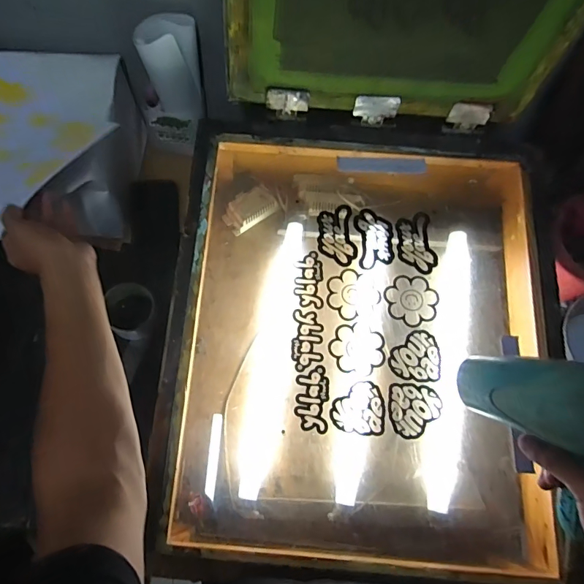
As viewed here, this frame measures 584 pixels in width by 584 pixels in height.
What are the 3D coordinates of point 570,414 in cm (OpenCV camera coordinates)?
(21.5, 9.8, 34.0)

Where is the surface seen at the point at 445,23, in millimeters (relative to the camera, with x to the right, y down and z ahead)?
(172, -305, 522)

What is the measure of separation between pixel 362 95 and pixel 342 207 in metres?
0.15

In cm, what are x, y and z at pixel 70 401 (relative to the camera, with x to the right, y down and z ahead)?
(-18.8, 9.4, 32.9)

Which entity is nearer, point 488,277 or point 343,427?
point 343,427

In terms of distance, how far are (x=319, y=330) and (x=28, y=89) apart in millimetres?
586

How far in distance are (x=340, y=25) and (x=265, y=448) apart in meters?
0.55

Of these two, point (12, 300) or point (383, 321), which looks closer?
point (383, 321)

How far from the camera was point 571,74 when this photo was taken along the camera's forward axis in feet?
2.28

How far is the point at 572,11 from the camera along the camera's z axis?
0.52 metres

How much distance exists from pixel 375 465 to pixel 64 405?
438mm

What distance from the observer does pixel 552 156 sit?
75.0cm

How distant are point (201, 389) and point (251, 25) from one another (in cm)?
48.2

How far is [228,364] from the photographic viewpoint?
2.101 feet

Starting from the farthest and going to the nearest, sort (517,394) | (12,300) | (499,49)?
(12,300) → (499,49) → (517,394)

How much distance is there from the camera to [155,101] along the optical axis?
684 mm

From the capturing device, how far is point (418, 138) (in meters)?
0.65

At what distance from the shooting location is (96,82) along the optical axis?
0.63 metres

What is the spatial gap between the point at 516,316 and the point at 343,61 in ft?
1.36

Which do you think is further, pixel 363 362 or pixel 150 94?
pixel 150 94

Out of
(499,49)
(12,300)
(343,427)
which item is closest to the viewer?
(343,427)

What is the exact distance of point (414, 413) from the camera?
1.671 feet

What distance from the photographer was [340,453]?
1.916 feet
